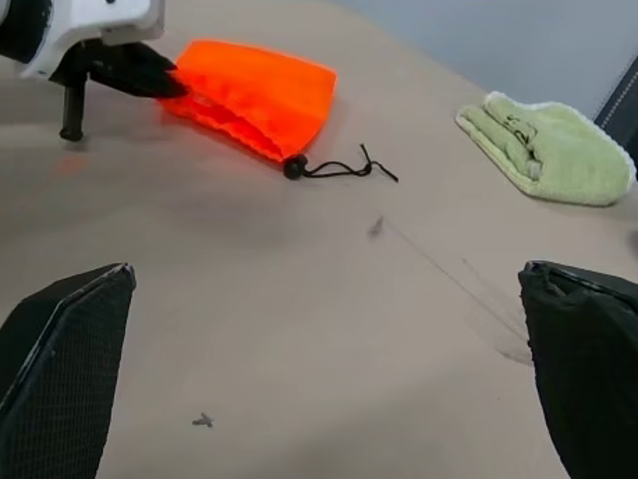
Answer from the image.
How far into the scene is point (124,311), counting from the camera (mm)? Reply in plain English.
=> The depth at point (124,311) is 97 mm.
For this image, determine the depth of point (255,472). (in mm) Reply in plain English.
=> Judging by eye, point (255,472) is 222 mm from the camera.
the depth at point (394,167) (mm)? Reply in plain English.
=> Point (394,167) appears at a camera distance of 480 mm.
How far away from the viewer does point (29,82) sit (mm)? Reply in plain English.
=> The distance from the camera to point (29,82) is 412 mm.
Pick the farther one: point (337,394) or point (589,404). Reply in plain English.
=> Given point (337,394) and point (589,404), the farther one from the lens is point (337,394).
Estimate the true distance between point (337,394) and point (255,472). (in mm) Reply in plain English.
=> Going straight from point (337,394) to point (255,472) covers 61 mm.
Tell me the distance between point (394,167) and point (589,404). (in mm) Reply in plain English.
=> A straight line from point (394,167) to point (589,404) would be 410 mm long.
